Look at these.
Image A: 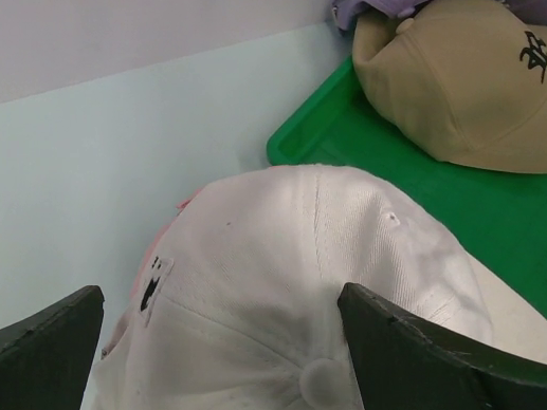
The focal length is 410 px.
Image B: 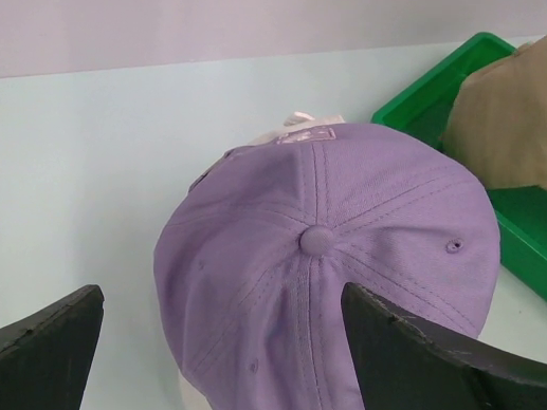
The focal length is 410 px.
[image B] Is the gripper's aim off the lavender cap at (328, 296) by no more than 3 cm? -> no
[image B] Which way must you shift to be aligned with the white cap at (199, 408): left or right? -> left
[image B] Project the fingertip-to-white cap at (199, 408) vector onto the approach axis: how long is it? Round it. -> 4 cm
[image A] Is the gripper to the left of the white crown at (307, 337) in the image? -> yes
